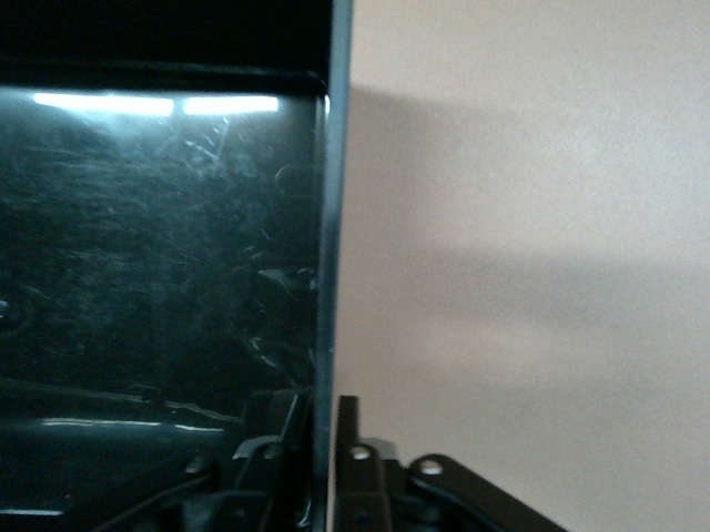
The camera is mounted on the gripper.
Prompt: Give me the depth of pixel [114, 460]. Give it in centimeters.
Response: 21.4 centimeters

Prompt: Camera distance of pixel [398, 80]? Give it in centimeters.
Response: 18.3 centimeters

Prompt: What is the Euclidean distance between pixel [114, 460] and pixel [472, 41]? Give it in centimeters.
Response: 26.0 centimeters

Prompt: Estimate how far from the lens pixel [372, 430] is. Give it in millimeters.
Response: 214 millimeters

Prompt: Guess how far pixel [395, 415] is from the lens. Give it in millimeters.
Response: 213 millimeters

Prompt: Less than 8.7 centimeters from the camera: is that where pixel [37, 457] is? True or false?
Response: false

